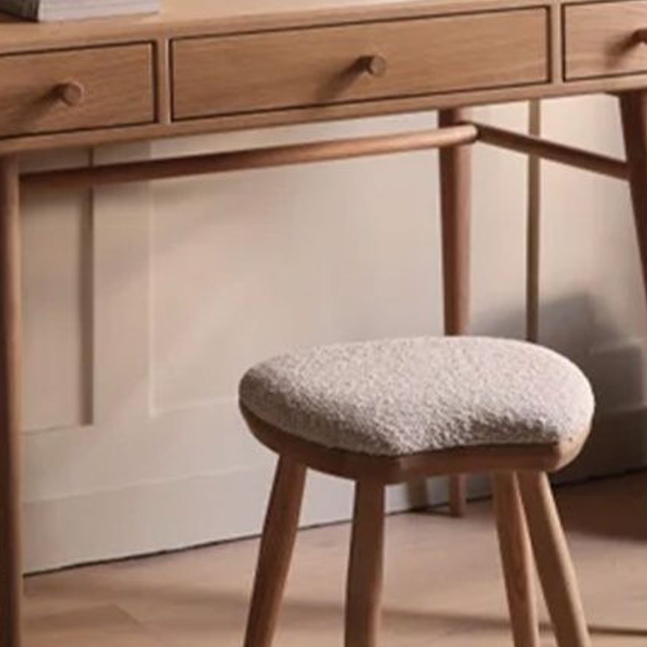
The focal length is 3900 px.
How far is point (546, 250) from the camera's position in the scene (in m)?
5.96

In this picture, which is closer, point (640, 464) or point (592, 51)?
point (592, 51)

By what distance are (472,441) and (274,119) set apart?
0.72 meters

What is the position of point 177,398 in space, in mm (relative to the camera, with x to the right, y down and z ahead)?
(-207, 106, 5545)

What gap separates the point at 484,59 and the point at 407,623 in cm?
84

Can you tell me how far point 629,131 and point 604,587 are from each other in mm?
696

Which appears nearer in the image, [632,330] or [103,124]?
[103,124]

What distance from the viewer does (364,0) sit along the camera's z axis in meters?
4.69

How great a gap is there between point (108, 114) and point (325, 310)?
1.34 metres

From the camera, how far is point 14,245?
4.46 m

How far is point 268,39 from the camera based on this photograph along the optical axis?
4.53m

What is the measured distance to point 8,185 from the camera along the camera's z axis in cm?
440

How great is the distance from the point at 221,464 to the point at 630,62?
103 cm

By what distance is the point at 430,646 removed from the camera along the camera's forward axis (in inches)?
199

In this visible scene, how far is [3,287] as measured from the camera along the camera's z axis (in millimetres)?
4445

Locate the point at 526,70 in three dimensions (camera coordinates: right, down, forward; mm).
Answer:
(249, -312, 4804)

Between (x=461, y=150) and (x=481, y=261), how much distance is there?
342 millimetres

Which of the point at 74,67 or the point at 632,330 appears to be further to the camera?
the point at 632,330

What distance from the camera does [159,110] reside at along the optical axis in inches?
175

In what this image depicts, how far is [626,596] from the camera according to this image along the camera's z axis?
5.34 meters

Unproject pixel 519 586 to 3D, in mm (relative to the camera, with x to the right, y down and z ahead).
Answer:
(224, 299, 4465)
